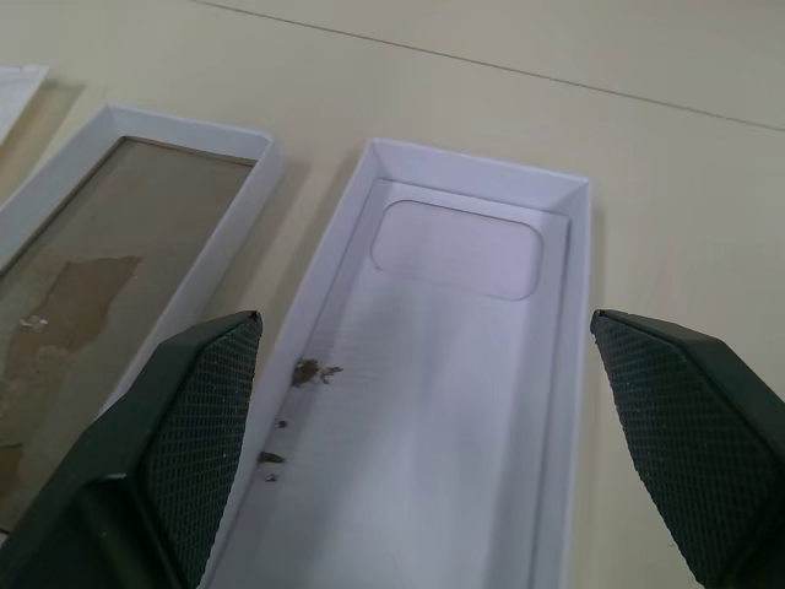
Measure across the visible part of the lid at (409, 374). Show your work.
True size ≈ 11.0 cm
Edge pixels: (268, 361), (582, 391)
Size in the image = √((582 - 268)² + (391 - 361)²) = 315 px
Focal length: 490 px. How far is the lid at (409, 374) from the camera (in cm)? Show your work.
Distance = focal length × true size / size in the image = 490 × 11.0 / 315 = 17.1 cm
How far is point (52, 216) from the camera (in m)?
0.23
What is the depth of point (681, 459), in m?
0.07
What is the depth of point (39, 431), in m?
0.17
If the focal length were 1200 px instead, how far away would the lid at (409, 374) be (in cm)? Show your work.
Distance = focal length × true size / size in the image = 1200 × 11.0 / 315 = 41.9 cm
